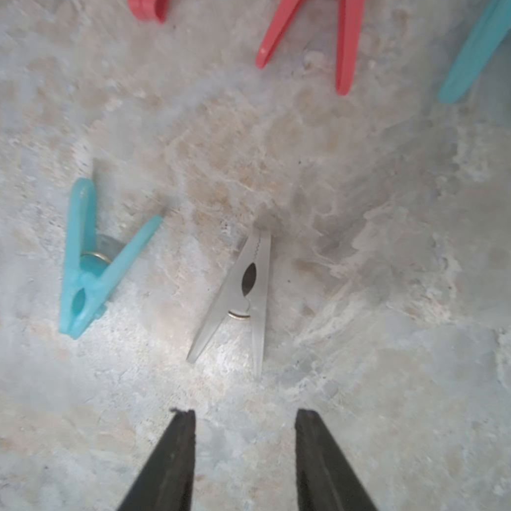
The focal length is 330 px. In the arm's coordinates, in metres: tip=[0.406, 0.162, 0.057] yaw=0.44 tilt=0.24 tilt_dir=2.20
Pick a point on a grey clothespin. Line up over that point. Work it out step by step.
Grey clothespin: at (244, 301)
Where the gripper would land: (253, 341)
Gap right in the picture: about -0.003 m
Gap up in the picture: about 0.017 m
Picture right, in the arm's axes = (cos(yaw), sin(yaw)) = (cos(0.44), sin(0.44)) = (0.905, 0.426)
Picture up, in the arm's axes = (-sin(yaw), cos(yaw)) = (-0.426, 0.905)
Move = gap right * picture right + gap up * picture up = -0.003 * (0.905, 0.426) + 0.017 * (-0.426, 0.905) = (-0.010, 0.014) m
New position = tip + move = (0.406, 0.162) + (-0.010, 0.014) = (0.396, 0.176) m
Distance to move = sqrt((-0.010)^2 + 0.014^2) = 0.017 m
Lined up before moving (within 0.02 m)? 0.017 < 0.02, so yes
